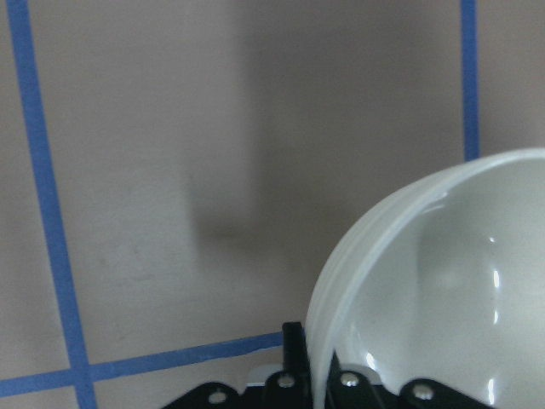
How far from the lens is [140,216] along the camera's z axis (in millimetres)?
215

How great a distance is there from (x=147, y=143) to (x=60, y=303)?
0.10m

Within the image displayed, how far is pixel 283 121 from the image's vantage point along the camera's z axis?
0.720 feet

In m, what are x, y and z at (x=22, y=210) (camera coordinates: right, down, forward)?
(-0.132, 0.002, 0.206)

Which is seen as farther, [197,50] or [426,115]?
[426,115]

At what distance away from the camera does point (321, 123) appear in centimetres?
22.2

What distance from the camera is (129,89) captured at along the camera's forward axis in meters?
0.21

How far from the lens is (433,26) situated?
0.737 ft

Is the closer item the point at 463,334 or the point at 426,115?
the point at 463,334

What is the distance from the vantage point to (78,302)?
215 mm

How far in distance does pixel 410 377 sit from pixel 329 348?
0.339 ft

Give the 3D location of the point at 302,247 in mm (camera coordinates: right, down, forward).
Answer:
(16, 24, 228)

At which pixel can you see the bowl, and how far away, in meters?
(442, 281), 0.211 meters

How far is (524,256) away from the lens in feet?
0.64

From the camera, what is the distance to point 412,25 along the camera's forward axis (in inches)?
8.78

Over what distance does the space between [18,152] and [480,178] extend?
0.23 meters

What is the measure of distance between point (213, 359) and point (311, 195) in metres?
0.11
